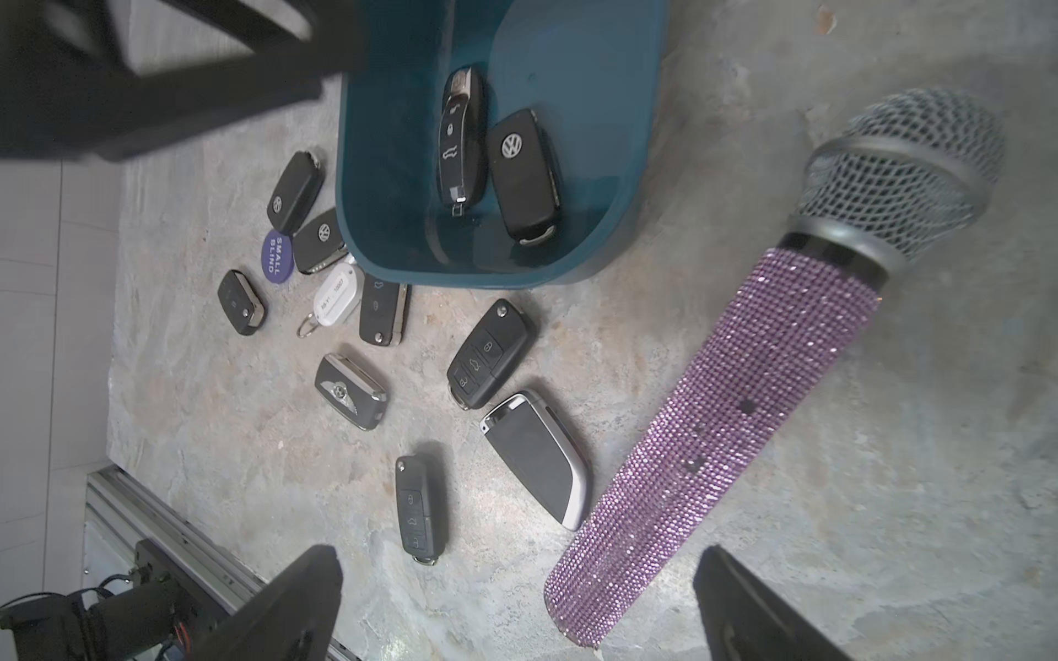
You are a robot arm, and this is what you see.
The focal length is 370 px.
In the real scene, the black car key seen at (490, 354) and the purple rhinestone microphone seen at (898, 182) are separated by 0.178 m, point to point.
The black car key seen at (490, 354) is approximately 0.034 m in width.
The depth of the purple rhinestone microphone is 0.114 m.
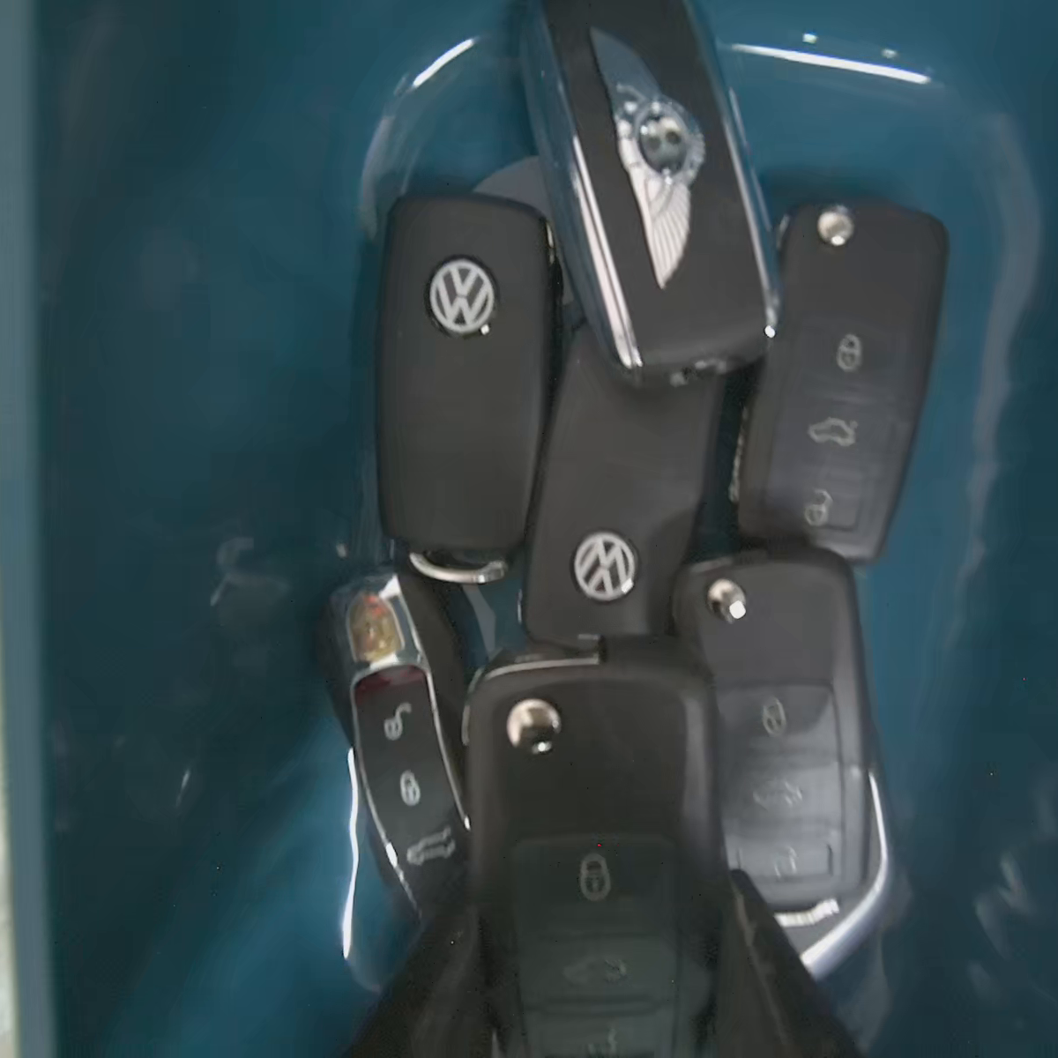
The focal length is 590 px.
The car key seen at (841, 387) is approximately 0.028 m in width.
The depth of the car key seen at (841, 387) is 0.102 m.
